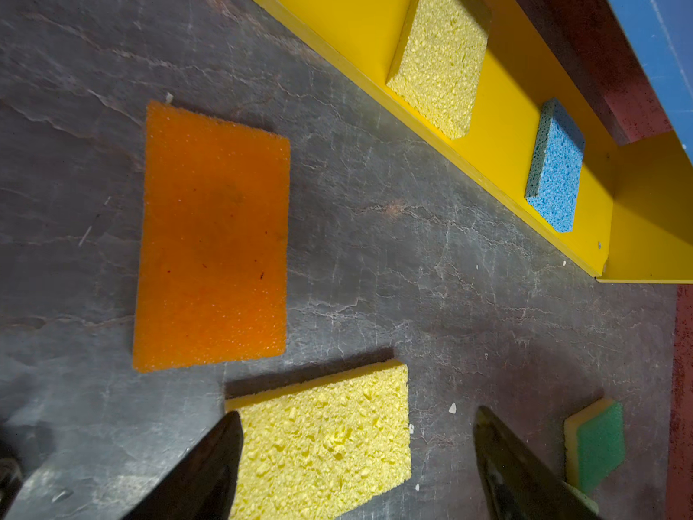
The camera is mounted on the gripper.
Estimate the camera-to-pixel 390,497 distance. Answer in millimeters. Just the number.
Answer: 218
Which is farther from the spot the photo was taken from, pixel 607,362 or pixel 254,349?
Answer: pixel 607,362
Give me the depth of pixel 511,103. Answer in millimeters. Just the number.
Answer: 291
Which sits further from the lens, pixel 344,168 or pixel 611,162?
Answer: pixel 611,162
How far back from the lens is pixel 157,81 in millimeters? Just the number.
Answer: 157
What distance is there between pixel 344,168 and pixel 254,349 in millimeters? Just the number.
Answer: 127
